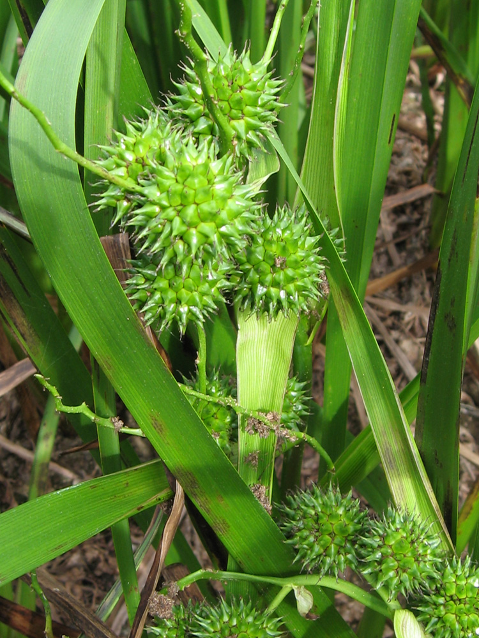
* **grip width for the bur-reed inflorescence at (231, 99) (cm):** 2.8
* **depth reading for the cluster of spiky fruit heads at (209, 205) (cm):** 17.9
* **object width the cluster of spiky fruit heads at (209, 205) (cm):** 5.8
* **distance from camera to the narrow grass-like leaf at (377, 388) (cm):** 22.6
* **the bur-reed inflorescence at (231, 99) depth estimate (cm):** 19.5
